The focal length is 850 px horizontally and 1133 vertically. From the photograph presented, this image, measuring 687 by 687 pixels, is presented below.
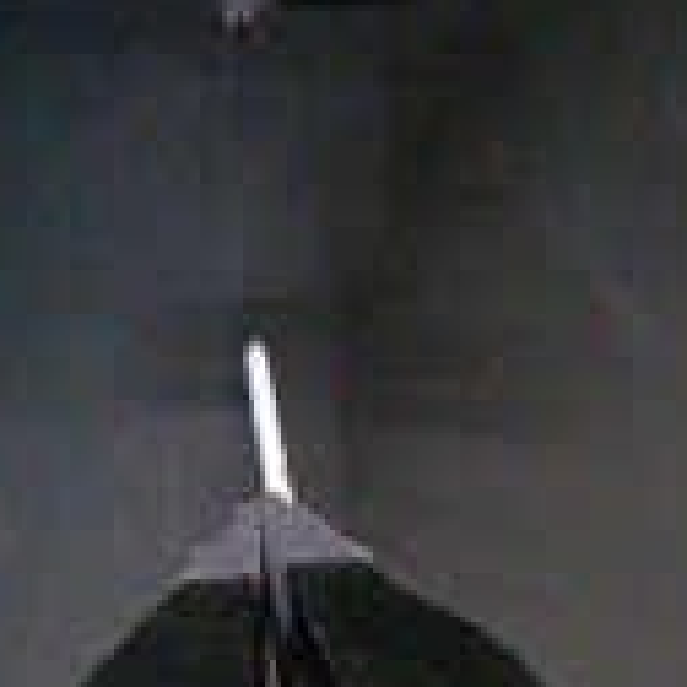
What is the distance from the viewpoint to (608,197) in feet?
1.63

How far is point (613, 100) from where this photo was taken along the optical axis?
1.801 ft

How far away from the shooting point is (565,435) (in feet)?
1.30

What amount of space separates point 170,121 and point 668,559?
33.6 cm

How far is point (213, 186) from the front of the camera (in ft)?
1.60

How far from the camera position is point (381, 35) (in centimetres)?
58.4

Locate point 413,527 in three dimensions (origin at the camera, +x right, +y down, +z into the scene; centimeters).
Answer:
(2.9, 5.9, 36.5)

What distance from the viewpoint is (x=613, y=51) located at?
0.58 metres

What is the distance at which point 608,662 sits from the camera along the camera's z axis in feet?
1.10

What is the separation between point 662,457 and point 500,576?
0.303ft

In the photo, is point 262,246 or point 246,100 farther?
point 246,100

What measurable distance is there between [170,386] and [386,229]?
14.1 cm

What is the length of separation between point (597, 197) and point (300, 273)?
0.566 feet

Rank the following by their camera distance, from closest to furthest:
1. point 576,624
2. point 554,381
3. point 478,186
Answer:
1. point 576,624
2. point 554,381
3. point 478,186

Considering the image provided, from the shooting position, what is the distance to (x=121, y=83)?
547mm

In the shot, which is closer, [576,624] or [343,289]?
[576,624]

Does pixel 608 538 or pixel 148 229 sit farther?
pixel 148 229

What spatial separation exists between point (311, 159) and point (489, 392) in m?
0.16

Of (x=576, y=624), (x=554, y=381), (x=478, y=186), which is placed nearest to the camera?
(x=576, y=624)

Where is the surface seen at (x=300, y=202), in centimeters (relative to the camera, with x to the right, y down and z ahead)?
(-2.5, -5.9, 48.4)

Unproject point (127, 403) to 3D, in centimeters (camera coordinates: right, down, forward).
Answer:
(-10.3, 2.1, 39.6)

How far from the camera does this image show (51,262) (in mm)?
449

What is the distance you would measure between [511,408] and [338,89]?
0.715 feet
